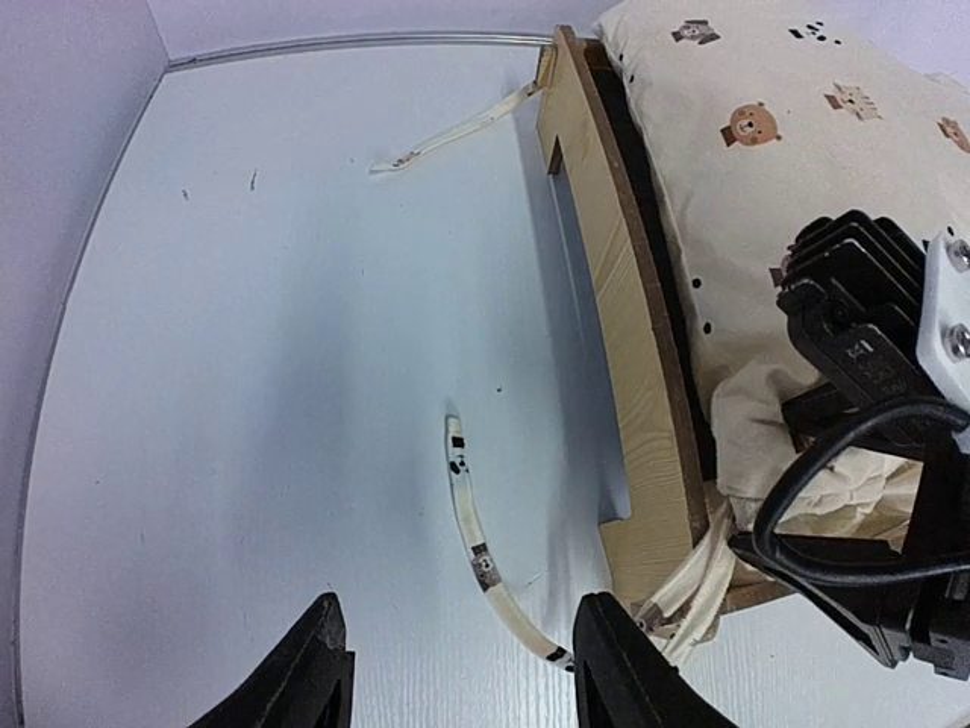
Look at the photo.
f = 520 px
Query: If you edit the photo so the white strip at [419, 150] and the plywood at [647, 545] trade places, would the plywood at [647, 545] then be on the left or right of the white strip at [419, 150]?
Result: left
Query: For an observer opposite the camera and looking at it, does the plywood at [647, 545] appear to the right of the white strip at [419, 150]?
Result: no
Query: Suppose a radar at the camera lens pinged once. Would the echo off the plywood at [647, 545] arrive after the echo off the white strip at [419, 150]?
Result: no
